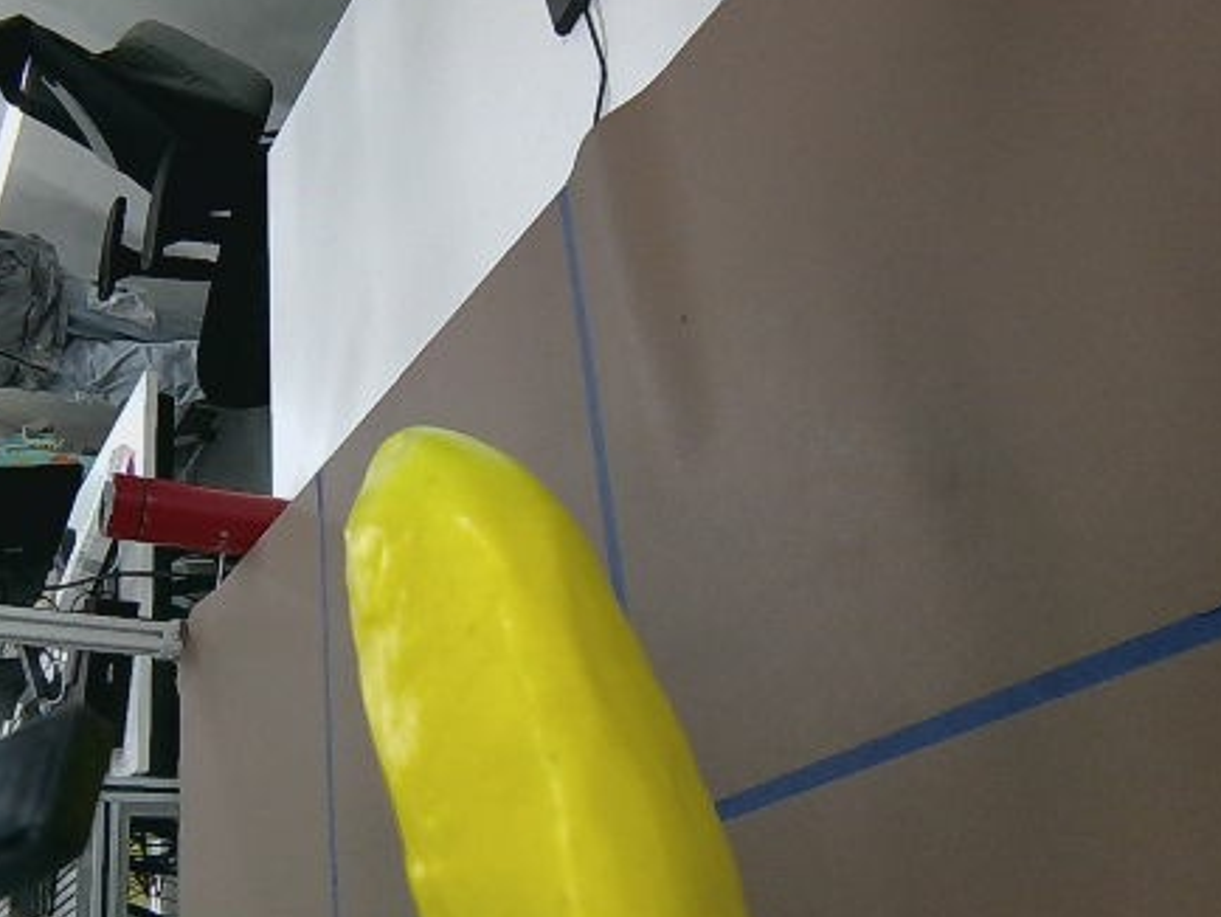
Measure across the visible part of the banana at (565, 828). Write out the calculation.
Real size ≈ 4.1 cm
Edge pixels: (406, 857), (711, 802)
Size in pixels = √((711 - 406)² + (857 - 802)²) = 310 px
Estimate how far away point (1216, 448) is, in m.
0.410
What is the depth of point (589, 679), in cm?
16.0
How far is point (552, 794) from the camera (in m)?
0.149
